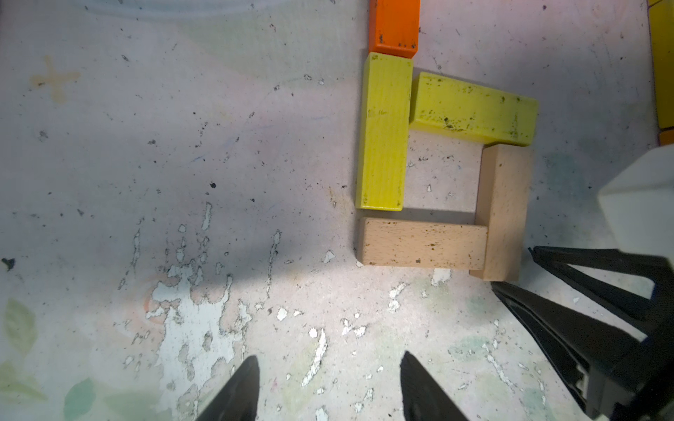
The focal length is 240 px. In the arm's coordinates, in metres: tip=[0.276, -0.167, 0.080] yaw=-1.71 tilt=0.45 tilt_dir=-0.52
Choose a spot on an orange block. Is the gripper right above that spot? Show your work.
Orange block: at (394, 15)
Where the gripper would land: (312, 297)
Error right in the image: about 0.049 m
Error up in the image: about 0.165 m
Image right, in the arm's axes = (cos(yaw), sin(yaw)) = (cos(-1.71), sin(-1.71)) = (-0.139, -0.990)
Image up, in the arm's axes = (-sin(yaw), cos(yaw)) = (0.990, -0.139)
Move = error right * image right + error up * image up = 0.049 * (-0.139, -0.990) + 0.165 * (0.990, -0.139) = (0.157, -0.071) m
New position = tip + move = (0.276, -0.167) + (0.157, -0.071) = (0.433, -0.238) m
Distance to move = sqrt(0.157^2 + (-0.071)^2) = 0.172 m
Lined up (within 0.02 m)? 0.172 >= 0.02, so no
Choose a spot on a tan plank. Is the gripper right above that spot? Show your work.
Tan plank: at (394, 243)
Where the gripper would land: (312, 297)
Error right in the image: about 0.052 m
Error up in the image: about 0.035 m
Image right, in the arm's axes = (cos(yaw), sin(yaw)) = (cos(-1.71), sin(-1.71)) = (-0.139, -0.990)
Image up, in the arm's axes = (-sin(yaw), cos(yaw)) = (0.990, -0.139)
Move = error right * image right + error up * image up = 0.052 * (-0.139, -0.990) + 0.035 * (0.990, -0.139) = (0.027, -0.056) m
New position = tip + move = (0.276, -0.167) + (0.027, -0.056) = (0.303, -0.223) m
Distance to move = sqrt(0.027^2 + (-0.056)^2) = 0.062 m
Lined up (within 0.02 m)? 0.062 >= 0.02, so no
